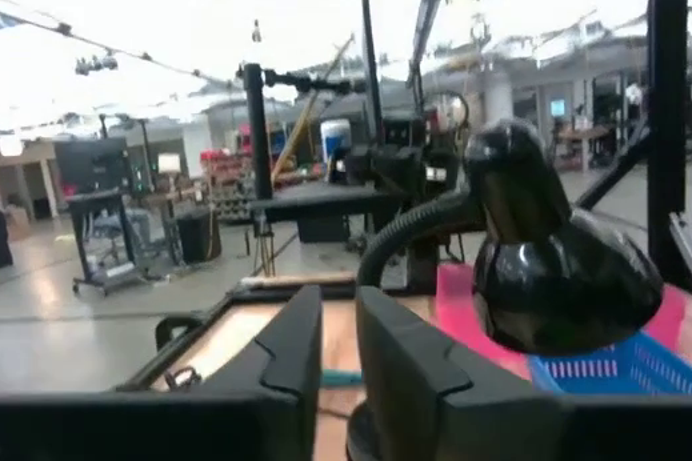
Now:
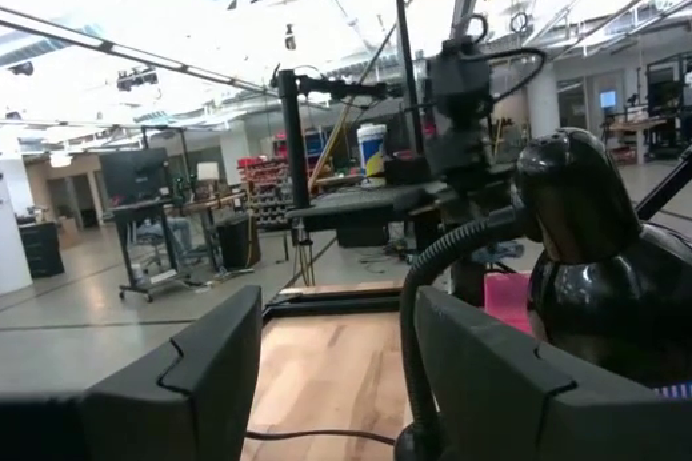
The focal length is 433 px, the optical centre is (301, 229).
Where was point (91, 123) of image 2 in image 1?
[44, 109]
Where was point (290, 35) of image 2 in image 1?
[256, 29]
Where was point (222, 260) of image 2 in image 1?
[181, 254]
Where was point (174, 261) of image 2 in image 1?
[131, 254]
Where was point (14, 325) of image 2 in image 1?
out of view
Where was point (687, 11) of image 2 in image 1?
[628, 30]
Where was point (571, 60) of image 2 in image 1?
[526, 70]
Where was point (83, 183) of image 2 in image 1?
[35, 172]
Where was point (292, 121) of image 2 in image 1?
[257, 113]
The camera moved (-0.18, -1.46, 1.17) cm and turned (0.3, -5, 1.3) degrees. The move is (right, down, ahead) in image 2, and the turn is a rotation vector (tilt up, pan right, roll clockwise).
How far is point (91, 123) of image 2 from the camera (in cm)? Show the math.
Same point in image 1: (44, 109)
Lens distortion: small
Corrected for the turn = (44, 109) rotated by (-0.3, 5, -1.3) degrees = (91, 122)
Parallax in y = 122 - 123 = -1 px, too small to triangulate
Depth ≈ 501.2 cm
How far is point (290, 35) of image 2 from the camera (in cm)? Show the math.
Same point in image 1: (256, 29)
Lens distortion: small
Corrected for the turn = (256, 29) rotated by (-0.3, 5, -1.3) degrees = (290, 34)
Parallax in y = 34 - 35 = -1 px, too small to triangulate
Depth ≈ 473.4 cm
